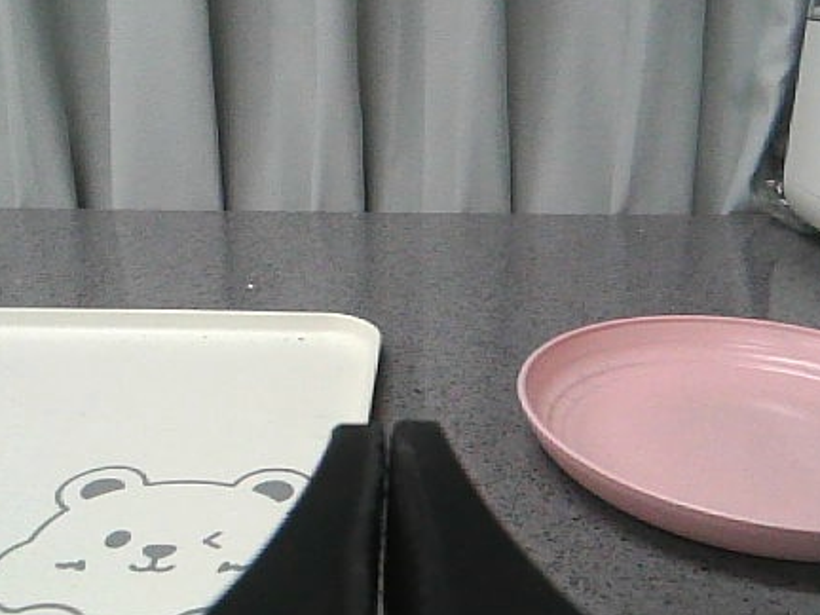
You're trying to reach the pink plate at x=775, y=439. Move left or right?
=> right
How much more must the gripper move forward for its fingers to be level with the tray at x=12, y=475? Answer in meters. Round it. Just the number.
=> 0.23
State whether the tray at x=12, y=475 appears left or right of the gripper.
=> left
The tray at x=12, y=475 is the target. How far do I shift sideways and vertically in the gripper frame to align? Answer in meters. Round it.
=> left: 0.15, down: 0.15
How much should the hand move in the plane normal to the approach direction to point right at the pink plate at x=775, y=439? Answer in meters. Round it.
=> right: 0.17, down: 0.15
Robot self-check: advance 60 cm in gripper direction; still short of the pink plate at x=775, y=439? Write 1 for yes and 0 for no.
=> 0
